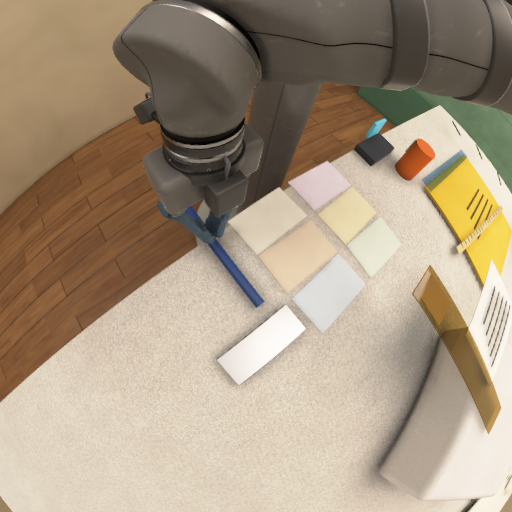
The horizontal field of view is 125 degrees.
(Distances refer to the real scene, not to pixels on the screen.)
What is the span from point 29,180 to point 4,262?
0.594m

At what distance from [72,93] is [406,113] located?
2618mm

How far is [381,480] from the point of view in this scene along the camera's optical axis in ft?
0.840

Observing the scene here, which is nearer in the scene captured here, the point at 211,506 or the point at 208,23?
the point at 208,23

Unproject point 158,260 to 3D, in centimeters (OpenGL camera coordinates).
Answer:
(-46.8, -2.2, -106.5)

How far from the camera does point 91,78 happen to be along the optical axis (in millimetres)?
878

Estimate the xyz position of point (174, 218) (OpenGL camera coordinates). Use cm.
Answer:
(-8.0, 3.7, -22.1)

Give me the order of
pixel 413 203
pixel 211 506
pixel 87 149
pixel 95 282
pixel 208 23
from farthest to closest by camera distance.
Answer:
pixel 87 149 → pixel 95 282 → pixel 413 203 → pixel 211 506 → pixel 208 23

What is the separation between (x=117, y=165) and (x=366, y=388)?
1580mm

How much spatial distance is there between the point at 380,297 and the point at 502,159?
6.894 feet

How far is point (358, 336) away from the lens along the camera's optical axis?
0.349m

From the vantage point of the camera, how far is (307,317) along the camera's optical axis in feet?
1.141

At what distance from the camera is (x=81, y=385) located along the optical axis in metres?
0.260

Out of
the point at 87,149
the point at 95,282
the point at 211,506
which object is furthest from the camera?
the point at 87,149

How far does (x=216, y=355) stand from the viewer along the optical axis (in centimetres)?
31.3

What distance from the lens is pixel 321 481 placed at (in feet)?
0.837

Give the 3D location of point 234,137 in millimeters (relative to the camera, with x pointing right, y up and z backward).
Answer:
(-15, 81, -146)

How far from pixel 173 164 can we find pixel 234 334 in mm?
249

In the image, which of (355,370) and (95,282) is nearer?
(355,370)

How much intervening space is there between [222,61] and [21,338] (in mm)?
1583

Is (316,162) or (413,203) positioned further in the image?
(316,162)

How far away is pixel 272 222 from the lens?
1.286 feet

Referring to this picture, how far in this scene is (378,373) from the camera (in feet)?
1.087
